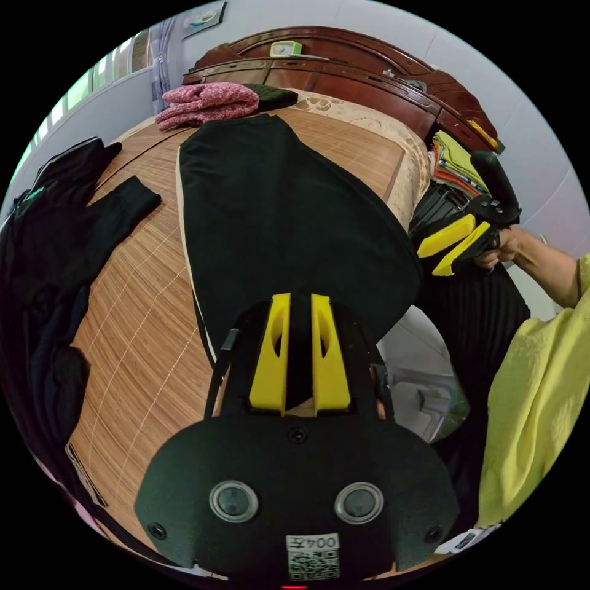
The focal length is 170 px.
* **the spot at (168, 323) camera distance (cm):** 16.5
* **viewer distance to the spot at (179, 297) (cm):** 17.7
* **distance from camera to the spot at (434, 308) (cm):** 29.2
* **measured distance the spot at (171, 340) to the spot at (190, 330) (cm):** 2.7
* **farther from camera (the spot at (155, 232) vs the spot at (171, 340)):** spot at (155, 232)
